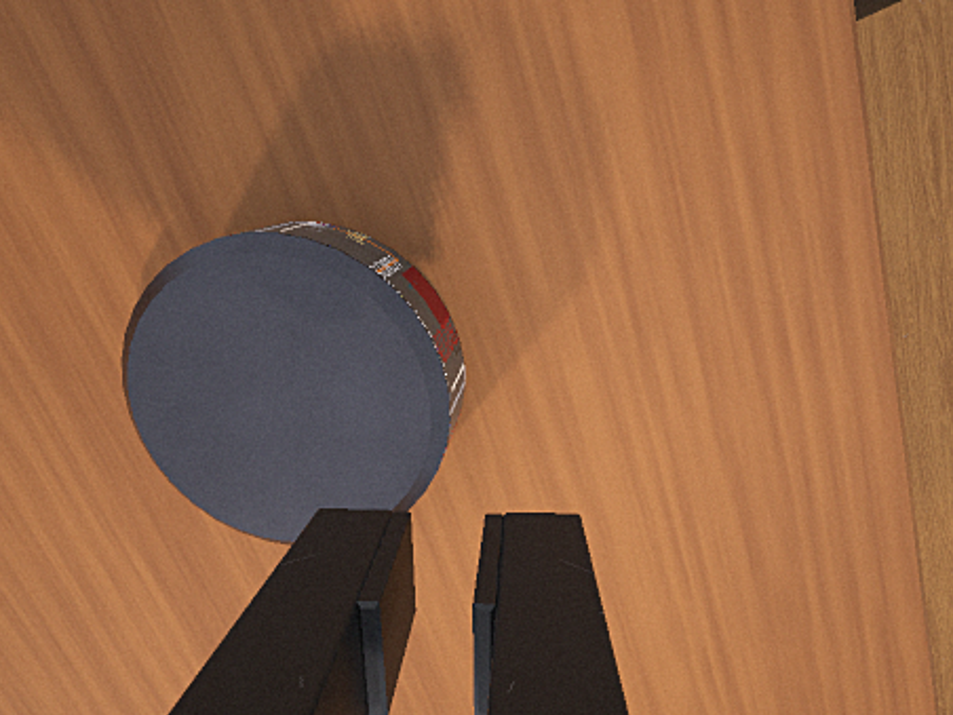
(1) How far forward of the tool tip is the can, along the tool axis (millimetres)?
Solution: 78
(2) If I wanted my jaws lined up with the can, how far would I slide sideways (millimetres)? Count right as positive.
Solution: -47
(3) Report the horizontal and vertical correction that brings the gripper in line with the point at column 783, row 707. Give it in millimetres. Positive means right and up.
Solution: (99, -129)
(4) left shift needed to align gripper with the point at column 675, row 344?
Solution: No.
(5) What's the along-axis gap between the gripper tips and the point at column 783, row 707 (millimetres)?
Solution: 108
